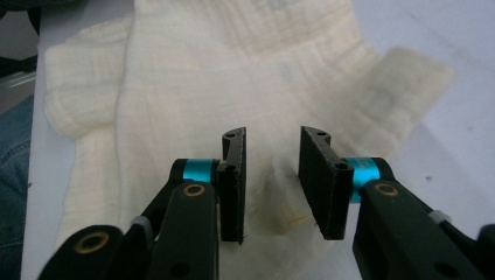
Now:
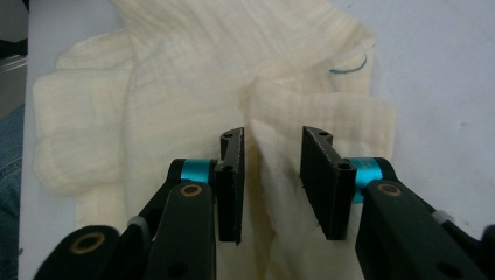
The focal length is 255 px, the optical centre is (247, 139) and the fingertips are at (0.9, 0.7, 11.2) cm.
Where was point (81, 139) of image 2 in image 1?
[82, 89]
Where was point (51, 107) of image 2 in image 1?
[59, 68]
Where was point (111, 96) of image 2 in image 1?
[108, 62]
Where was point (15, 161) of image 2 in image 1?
[22, 142]
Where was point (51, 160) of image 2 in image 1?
[59, 103]
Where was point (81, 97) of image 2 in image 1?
[83, 61]
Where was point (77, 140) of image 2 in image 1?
[79, 89]
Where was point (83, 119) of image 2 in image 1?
[84, 76]
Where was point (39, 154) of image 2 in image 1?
[48, 101]
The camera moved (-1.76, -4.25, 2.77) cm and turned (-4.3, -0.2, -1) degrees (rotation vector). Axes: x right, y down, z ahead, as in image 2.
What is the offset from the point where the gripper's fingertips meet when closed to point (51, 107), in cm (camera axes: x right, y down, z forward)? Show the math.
Match in image 1: (59, 68)
Lens distortion: small
Without the rotation = (59, 68) rotated by (4.3, 0.2, 1) degrees = (57, 44)
Disparity in y = 44 − 107 = -63 px
Pixels from centre = 44 − 139 = -95 px
Depth = (focal length × move down − pixels from centre × move ahead) / disparity = (255 × (-4.25) − (-95) × 2.77) / (-63) = (-1083.75 − (-263.15)) / (-63) = -820.6 / (-63) = 13.0 cm
Right of the camera = (x − centre x) × depth / focal length = (51 − 247) × 13.0 / 255 = -10.0 cm
Down from the camera = (y − centre y) × depth / focal length = (107 − 139) × 13.0 / 255 = -1.6 cm
From the fingertips = (right, down, depth) − fingertips = (-10.0, -1.6, 13.0) − (0.9, 0.7, 11.2) = (-10.9, -2.3, 1.8) cm
Between the fingers? no
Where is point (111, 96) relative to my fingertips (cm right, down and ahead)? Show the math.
Match in image 1: (108, 62)
Lens distortion: small
Without the rotation = (108, 62) rotated by (4.3, 0.2, 1) degrees = (107, 38)
Disparity in y = 38 − 96 = -58 px
Pixels from centre = 38 − 139 = -101 px
Depth = (focal length × move down − pixels from centre × move ahead) / disparity = (255 × (-4.25) − (-101) × 2.77) / (-58) = (-1083.75 − (-279.77)) / (-58) = -803.98 / (-58) = 13.9 cm
Right of the camera = (x − centre x) × depth / focal length = (111 − 247) × 13.9 / 255 = -7.4 cm
Down from the camera = (y − centre y) × depth / focal length = (96 − 139) × 13.9 / 255 = -2.3 cm
From the fingertips = (right, down, depth) − fingertips = (-7.4, -2.3, 13.9) − (0.9, 0.7, 11.2) = (-8.3, -3.0, 2.7) cm
Between the fingers? no
